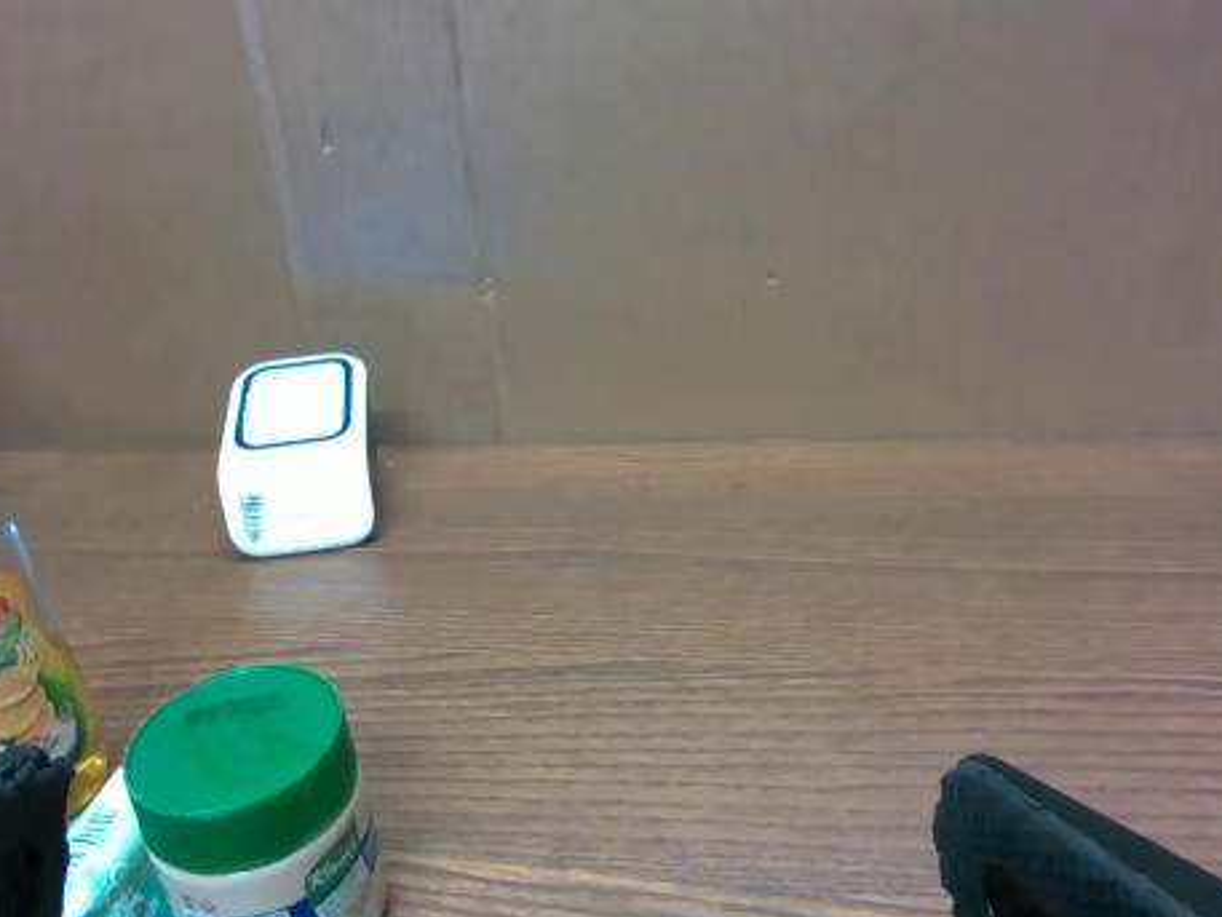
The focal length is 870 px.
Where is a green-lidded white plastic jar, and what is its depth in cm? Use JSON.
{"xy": [244, 763], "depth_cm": 25.1}
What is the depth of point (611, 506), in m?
0.549
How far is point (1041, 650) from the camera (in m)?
0.384
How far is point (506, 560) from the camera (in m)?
0.502
